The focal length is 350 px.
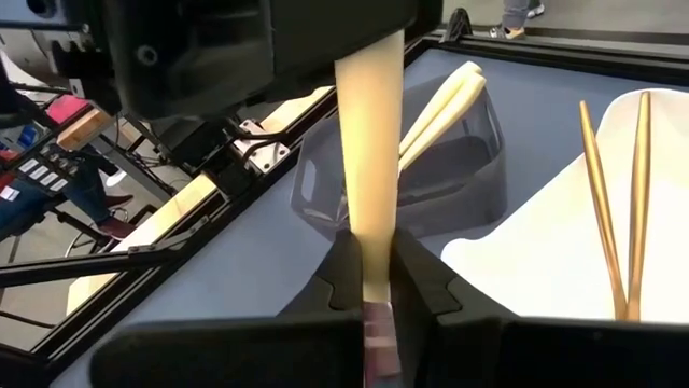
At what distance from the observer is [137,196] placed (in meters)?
2.39

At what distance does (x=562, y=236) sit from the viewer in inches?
10.23

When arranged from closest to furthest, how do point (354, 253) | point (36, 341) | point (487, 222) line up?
point (354, 253) < point (487, 222) < point (36, 341)

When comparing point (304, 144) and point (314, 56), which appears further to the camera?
point (304, 144)

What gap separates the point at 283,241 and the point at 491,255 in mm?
261

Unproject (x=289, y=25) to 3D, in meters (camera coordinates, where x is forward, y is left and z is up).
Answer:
(0.086, 0.014, 0.041)

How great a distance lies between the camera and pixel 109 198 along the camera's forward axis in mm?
2352

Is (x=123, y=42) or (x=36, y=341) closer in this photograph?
(x=123, y=42)

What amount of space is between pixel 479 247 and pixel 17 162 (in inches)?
77.31

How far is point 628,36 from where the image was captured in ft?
4.90

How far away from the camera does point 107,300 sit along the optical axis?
51.3 centimetres

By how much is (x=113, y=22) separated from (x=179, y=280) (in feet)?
1.52

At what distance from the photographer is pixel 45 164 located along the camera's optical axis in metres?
1.56

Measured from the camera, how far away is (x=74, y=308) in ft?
1.69

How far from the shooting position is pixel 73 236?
90.74 inches

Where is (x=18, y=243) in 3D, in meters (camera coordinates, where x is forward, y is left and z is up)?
(2.798, 2.614, -0.409)

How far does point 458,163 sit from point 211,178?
12.87 inches
